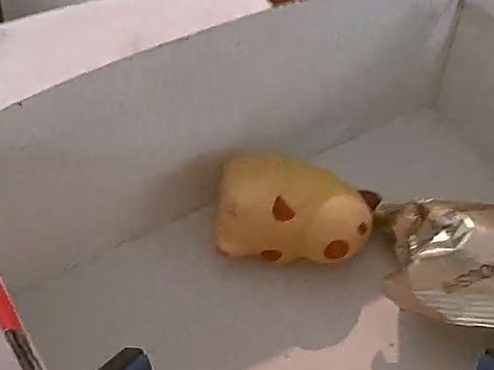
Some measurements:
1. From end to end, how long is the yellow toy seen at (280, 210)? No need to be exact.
I'd say 7 cm.
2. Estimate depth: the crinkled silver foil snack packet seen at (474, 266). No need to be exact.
The depth is 28 cm.
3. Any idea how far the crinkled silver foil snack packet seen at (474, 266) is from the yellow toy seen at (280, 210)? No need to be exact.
Roughly 9 cm in a straight line.
